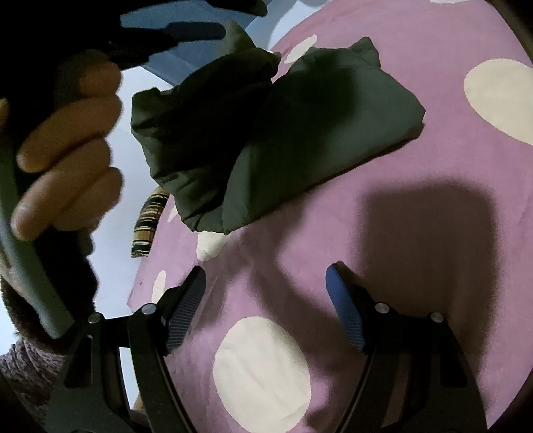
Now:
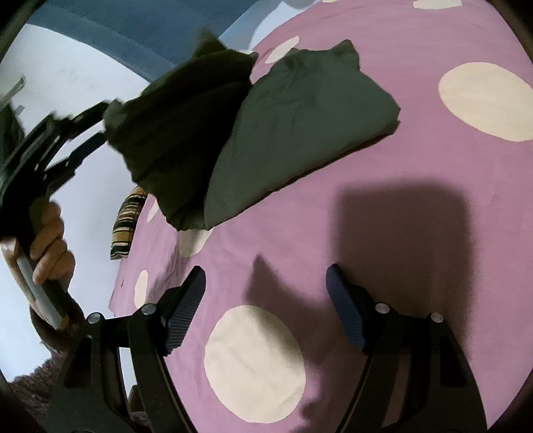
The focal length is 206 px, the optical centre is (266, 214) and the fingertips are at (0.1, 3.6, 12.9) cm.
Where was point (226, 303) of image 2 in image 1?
[238, 312]
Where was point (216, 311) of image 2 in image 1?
[228, 319]
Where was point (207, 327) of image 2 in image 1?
[219, 335]
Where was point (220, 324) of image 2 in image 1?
[231, 333]
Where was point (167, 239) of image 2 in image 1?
[185, 241]
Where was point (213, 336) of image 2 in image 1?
[223, 344]
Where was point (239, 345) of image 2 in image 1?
[248, 355]
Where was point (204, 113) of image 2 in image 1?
[226, 112]
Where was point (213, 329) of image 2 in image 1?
[225, 337]
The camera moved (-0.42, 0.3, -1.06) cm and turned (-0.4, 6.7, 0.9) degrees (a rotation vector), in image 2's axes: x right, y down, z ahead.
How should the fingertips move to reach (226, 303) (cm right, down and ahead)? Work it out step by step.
Match in image 1: (238, 312)
Lens distortion: too large to triangulate
Depth: about 15.8 cm
Right of the camera: about -3.4 cm
Down from the camera: about 7.4 cm
From the fingertips = (right, down, depth) - fingertips = (-3.4, 7.4, 15.8) - (0.1, 3.6, 12.9) = (-3.5, 3.8, 2.9) cm
If I closed now, would that point be between the fingertips? no
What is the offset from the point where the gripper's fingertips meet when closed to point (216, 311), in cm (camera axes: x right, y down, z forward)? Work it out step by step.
Match in image 1: (228, 319)
Lens distortion: too large to triangulate
Depth: about 16.1 cm
Right of the camera: about -4.4 cm
Down from the camera: about 8.4 cm
From the fingertips = (right, down, depth) - fingertips = (-4.4, 8.4, 16.1) - (0.1, 3.6, 12.9) = (-4.5, 4.8, 3.2) cm
If I closed now, would that point be between the fingertips? no
